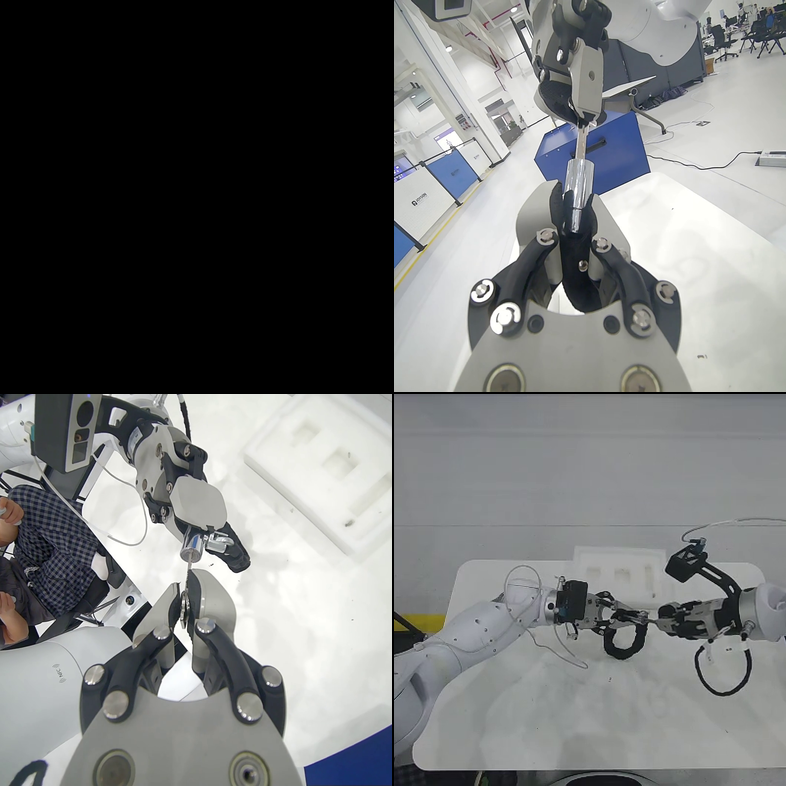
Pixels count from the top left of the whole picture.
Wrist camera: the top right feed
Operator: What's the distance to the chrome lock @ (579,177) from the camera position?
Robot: about 0.123 metres
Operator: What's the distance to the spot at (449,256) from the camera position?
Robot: about 1.989 metres
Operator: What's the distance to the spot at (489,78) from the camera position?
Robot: about 6.124 metres
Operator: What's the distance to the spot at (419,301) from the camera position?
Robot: about 1.491 metres
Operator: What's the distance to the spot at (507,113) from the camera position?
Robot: about 6.777 metres
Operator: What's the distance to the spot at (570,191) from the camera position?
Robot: about 0.121 metres
